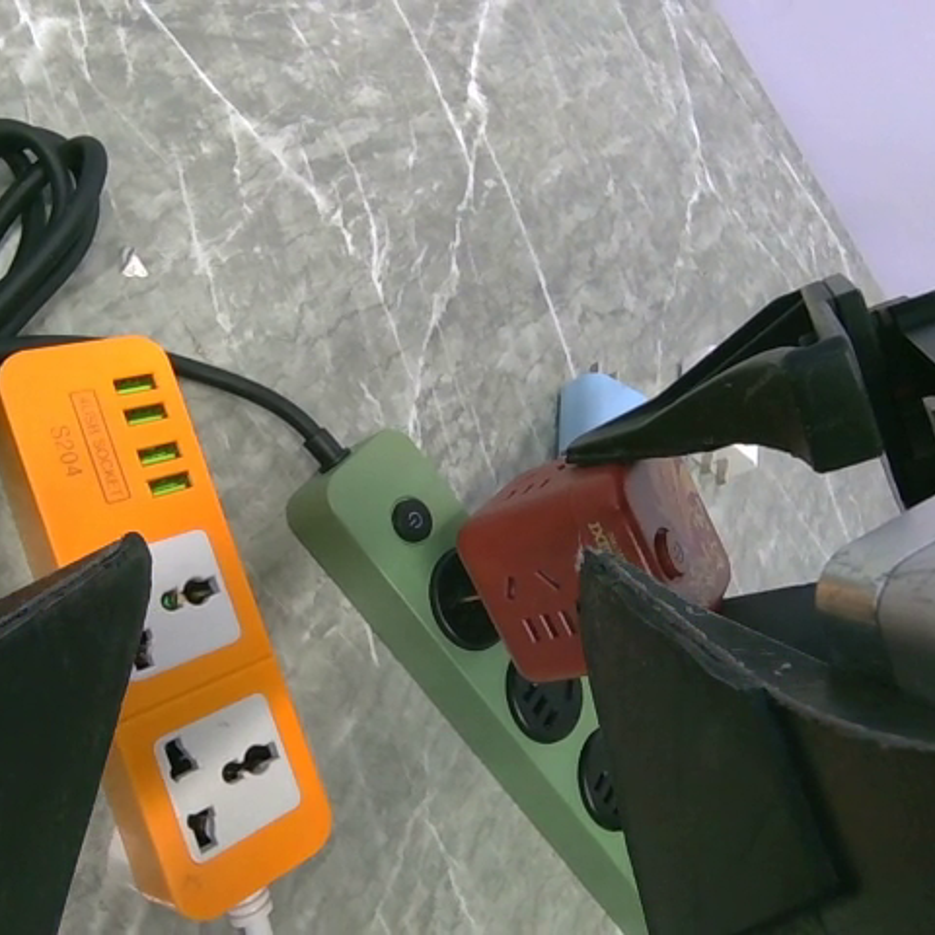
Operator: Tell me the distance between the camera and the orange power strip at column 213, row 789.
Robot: Roughly 201 mm.
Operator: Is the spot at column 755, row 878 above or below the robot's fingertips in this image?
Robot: The spot at column 755, row 878 appears below the robot's fingertips in the image.
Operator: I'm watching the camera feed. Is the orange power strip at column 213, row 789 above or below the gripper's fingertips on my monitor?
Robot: In the picture, the orange power strip at column 213, row 789 is below the gripper's fingertips.
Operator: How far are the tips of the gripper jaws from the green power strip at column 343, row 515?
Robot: Close to 103 mm.
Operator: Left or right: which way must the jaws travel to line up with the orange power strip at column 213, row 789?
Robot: Confirmed: left.
